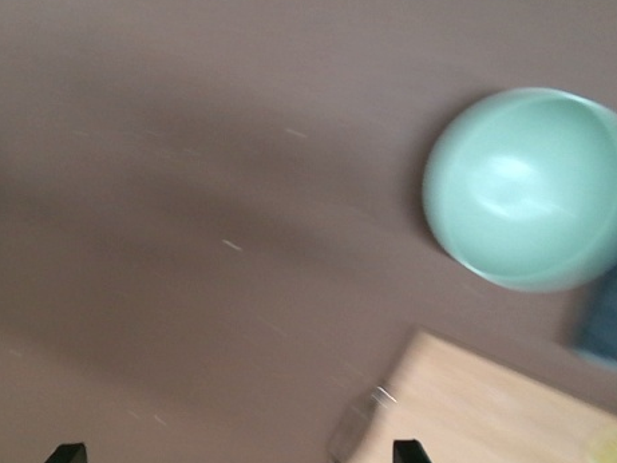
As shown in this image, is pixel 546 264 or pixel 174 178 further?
pixel 174 178

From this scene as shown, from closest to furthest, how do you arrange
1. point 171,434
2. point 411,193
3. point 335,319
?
point 411,193
point 335,319
point 171,434

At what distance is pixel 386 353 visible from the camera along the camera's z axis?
0.45m

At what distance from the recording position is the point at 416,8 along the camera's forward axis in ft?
1.29

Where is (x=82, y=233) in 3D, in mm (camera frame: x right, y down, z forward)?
(-202, 2, 450)

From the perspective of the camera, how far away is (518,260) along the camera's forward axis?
39.9cm

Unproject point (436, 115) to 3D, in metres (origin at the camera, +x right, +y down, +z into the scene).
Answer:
(0.098, -0.088, 0.409)

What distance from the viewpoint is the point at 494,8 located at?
39.0cm

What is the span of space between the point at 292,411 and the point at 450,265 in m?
0.20

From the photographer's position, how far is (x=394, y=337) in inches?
17.70

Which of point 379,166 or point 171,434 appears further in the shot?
point 171,434

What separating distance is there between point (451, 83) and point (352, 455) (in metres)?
0.33

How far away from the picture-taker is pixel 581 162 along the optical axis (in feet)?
1.27

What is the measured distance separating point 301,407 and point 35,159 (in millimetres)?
324

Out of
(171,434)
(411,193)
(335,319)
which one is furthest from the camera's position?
(171,434)

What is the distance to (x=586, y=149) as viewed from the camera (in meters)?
0.38

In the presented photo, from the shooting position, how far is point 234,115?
1.376 ft

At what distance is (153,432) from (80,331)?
0.401 feet

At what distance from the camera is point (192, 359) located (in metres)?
0.47

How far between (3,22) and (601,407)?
59.8cm

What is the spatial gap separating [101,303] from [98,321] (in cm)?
1.9

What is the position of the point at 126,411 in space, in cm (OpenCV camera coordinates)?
(-17.8, 17.6, 48.5)

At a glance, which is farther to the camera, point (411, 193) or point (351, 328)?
point (351, 328)
